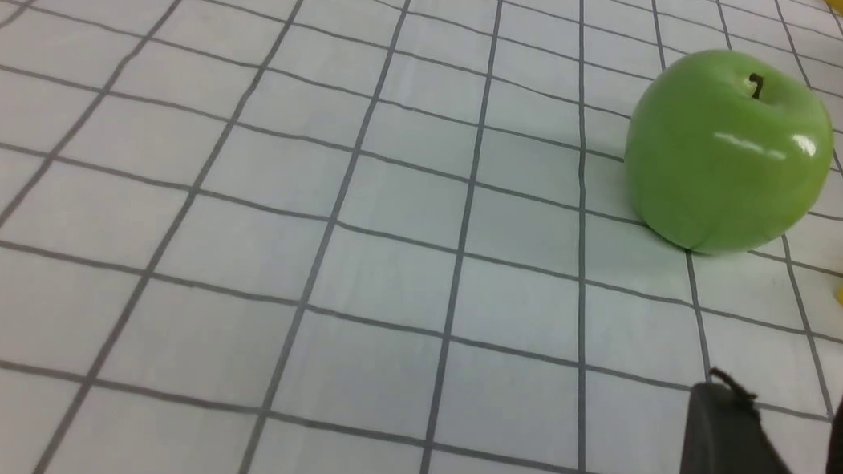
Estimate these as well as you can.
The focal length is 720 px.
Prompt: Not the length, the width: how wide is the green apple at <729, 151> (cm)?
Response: 7.7 cm

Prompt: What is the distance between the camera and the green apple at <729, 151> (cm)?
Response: 26.3 cm

